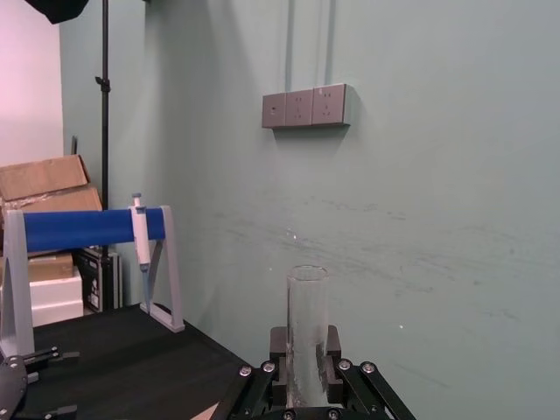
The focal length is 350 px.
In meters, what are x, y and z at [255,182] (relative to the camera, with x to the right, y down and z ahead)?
(-0.082, -0.099, 1.030)

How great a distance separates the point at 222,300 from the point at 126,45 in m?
1.273

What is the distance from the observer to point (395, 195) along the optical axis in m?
0.730

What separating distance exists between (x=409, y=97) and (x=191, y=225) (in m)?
0.894

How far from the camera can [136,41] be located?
1.511 meters

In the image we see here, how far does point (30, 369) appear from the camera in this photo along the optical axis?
1.390ft

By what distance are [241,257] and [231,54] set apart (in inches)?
25.22

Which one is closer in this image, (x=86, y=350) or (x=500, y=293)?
(x=500, y=293)

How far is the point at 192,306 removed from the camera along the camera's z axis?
1.325 meters

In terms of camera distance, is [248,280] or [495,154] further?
[248,280]

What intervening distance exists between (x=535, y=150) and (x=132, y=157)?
5.076 feet

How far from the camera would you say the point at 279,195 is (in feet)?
3.171

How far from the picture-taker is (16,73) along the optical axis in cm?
216.7

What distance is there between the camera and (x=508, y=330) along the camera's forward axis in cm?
59.8

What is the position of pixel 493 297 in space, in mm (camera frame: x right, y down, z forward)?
(377, 146, 612)

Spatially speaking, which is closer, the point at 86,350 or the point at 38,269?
the point at 86,350

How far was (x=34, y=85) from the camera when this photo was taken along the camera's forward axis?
87.96 inches

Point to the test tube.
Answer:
(306,323)
